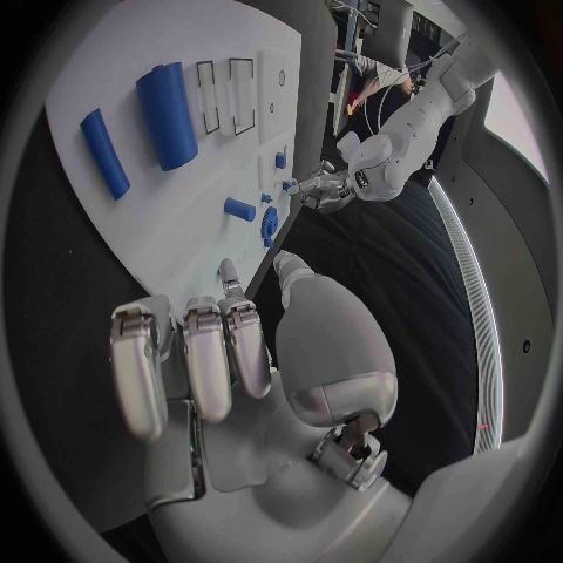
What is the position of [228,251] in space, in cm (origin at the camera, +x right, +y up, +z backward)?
(-7.1, 3.5, -22.0)

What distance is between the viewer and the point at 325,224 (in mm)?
979

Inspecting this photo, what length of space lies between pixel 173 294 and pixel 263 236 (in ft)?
0.75

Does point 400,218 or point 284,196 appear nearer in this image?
point 284,196

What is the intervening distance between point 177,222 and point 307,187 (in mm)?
290

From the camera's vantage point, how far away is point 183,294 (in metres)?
0.16

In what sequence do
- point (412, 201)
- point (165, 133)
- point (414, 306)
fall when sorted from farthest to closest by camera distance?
point (412, 201) → point (414, 306) → point (165, 133)

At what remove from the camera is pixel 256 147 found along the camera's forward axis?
0.20 m

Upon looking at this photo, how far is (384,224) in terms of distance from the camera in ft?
3.45

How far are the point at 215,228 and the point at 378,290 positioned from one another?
0.88 meters

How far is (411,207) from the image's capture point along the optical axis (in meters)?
1.32

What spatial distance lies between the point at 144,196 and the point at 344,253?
93.7 cm

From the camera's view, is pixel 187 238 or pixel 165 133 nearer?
pixel 165 133

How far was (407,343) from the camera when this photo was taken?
640mm

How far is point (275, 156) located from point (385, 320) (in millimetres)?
798

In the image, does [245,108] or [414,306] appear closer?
[245,108]

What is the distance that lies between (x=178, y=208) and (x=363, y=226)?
1.16m

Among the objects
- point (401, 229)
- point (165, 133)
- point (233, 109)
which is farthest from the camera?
point (401, 229)

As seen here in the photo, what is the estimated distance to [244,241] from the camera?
27.0cm

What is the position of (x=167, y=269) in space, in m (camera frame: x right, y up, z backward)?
(-0.106, 0.009, -0.129)

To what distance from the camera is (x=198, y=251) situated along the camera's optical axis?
6.40 inches

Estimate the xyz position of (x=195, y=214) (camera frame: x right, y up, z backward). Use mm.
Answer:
(-85, 56, -144)

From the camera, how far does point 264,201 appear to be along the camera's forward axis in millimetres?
282
